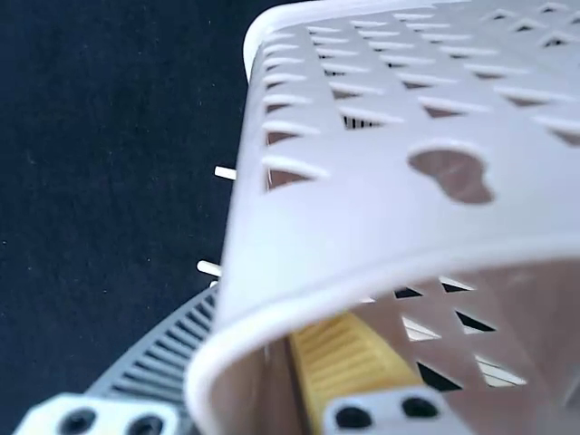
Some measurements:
Give me the range from the camera to the spot at [30, 340]. Use centimeters.
roughly 23.5 cm
Who is nearer to the camera, the spot at [457, 284] or the spot at [46, 323]?
the spot at [457, 284]
Range to the spot at [379, 365] (centimeters)?
roughly 8.8 cm
